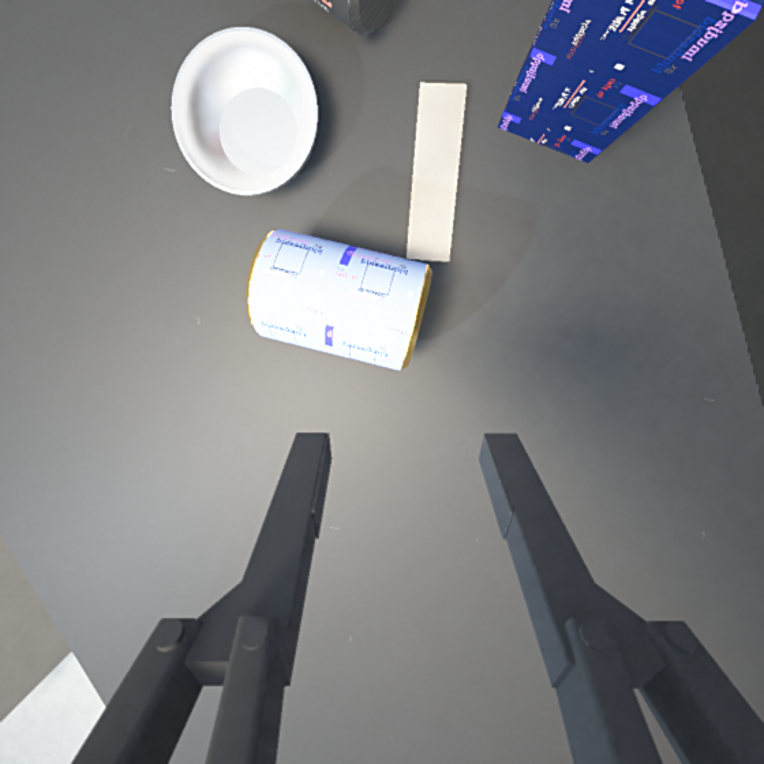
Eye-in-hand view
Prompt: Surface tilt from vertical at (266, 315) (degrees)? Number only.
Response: 57

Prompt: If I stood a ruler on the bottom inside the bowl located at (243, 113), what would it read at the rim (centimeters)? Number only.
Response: 2.4

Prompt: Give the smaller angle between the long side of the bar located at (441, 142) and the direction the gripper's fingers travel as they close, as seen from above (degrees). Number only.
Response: 86

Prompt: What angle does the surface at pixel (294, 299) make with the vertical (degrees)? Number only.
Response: 81

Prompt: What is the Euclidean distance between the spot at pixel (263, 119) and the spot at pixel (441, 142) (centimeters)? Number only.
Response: 13.2

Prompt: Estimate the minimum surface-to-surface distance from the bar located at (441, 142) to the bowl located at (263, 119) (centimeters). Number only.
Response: 7.0

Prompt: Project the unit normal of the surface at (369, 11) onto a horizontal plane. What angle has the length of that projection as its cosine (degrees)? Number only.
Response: 0

